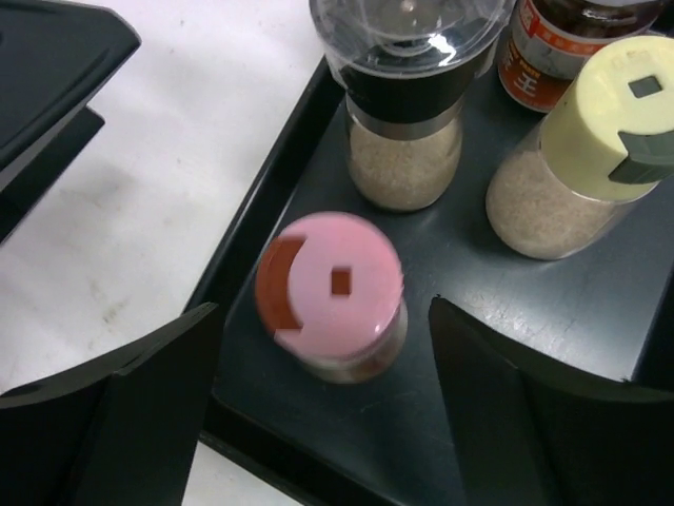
Measured sideways from the fingers, the position of the pink-capped bottle near 332,290 is 0.3 centimeters right.
The camera depth at the red-labelled bottle near 553,53 is 19.8 centimeters.
To reach the black tray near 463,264, the hand has to go right.
From the viewpoint of this photo, the pink-capped bottle near 332,290 is 13.1 centimeters away.
The remaining forward travel before the fingers are even with the yellow-capped bottle near 574,169 is 3.8 centimeters.
Laterally, the red-labelled bottle near 553,53 lies away from the gripper tips by 10.9 centimeters right.
